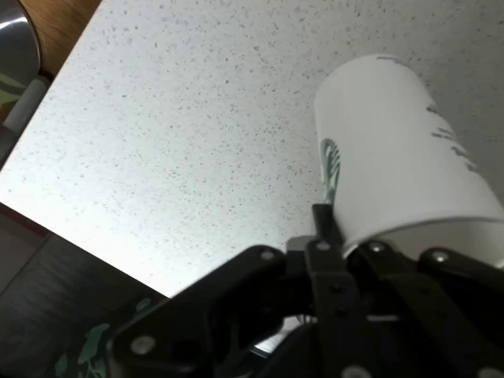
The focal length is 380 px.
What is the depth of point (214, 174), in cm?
41.4
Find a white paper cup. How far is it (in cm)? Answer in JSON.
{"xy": [409, 193], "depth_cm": 13.0}
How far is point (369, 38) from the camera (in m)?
0.317
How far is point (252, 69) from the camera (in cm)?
34.2
